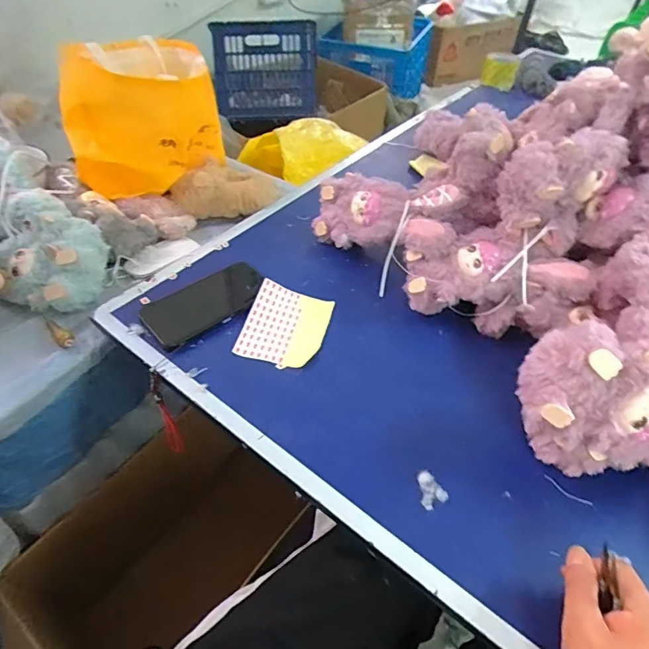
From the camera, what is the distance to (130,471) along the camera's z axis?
92.9cm

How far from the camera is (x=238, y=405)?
1.694 feet

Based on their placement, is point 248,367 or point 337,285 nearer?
point 248,367

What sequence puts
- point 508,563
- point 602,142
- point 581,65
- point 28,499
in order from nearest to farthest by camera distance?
point 508,563, point 602,142, point 28,499, point 581,65

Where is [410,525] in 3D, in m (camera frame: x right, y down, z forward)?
(0.080, 0.187, 0.435)

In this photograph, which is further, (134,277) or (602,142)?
(134,277)

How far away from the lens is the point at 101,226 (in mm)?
640

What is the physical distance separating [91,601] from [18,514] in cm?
35.0

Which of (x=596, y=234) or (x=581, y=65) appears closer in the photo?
(x=596, y=234)

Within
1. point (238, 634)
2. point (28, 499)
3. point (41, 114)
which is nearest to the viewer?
point (238, 634)

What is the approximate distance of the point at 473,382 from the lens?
1.838ft

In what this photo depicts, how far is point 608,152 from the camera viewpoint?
519 millimetres

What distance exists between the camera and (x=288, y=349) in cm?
56.9

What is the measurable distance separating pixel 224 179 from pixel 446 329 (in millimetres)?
420

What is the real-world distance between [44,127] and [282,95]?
33.18 inches

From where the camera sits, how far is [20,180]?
63.7cm

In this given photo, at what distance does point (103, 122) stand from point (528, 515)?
702 mm

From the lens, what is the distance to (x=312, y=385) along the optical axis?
0.539 metres

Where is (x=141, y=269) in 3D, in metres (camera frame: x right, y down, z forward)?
(-0.266, -0.080, 0.677)

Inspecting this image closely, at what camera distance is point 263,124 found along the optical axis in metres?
1.451

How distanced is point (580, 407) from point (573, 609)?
0.159 meters

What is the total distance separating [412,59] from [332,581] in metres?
2.211

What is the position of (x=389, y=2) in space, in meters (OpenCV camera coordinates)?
(0.265, -1.307, 1.897)
